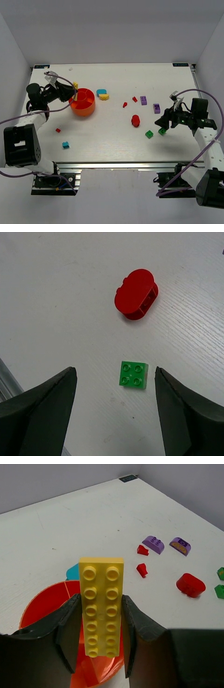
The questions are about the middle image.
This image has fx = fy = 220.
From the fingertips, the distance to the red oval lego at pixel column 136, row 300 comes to 6 inches.
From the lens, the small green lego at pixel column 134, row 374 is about 11 inches away.
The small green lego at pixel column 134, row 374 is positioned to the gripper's right.
